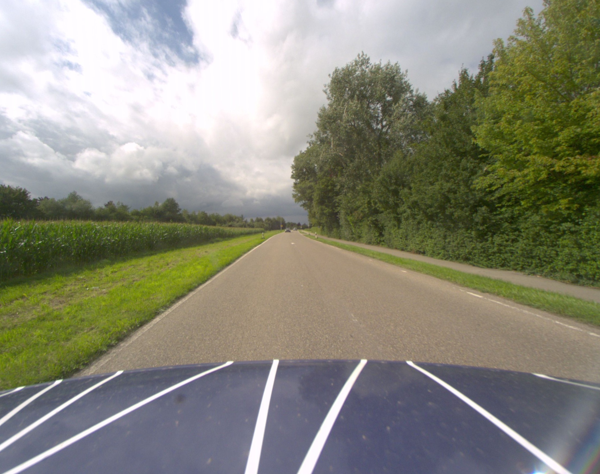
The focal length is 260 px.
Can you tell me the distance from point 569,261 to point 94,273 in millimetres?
17246

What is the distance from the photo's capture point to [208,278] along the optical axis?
819cm

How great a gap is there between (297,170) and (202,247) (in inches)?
1435

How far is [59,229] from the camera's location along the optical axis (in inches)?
376

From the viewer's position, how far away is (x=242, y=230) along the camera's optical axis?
53.9 meters

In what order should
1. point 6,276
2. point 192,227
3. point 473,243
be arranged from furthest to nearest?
point 192,227
point 473,243
point 6,276

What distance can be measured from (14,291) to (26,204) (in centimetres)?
7717

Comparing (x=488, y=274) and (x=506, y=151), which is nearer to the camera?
(x=506, y=151)

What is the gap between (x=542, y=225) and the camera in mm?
10594

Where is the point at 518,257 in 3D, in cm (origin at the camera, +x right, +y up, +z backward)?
(891, -84, -1167)

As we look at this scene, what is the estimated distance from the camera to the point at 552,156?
9295mm

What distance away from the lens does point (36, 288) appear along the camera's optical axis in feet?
23.8

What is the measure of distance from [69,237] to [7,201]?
231 feet

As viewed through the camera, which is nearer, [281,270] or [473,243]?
[281,270]

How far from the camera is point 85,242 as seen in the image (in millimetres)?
11265

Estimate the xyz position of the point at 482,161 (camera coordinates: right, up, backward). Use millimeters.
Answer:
(9041, 3780, -13866)

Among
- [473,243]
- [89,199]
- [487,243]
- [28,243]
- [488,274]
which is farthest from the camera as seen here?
[89,199]

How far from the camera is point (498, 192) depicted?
12100 millimetres

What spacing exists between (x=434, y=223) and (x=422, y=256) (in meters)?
2.45

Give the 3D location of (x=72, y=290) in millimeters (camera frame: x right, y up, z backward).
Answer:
(-6671, -1579, -7031)

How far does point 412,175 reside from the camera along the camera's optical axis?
2123 cm

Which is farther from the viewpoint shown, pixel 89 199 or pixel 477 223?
pixel 89 199

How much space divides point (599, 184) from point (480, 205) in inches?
169
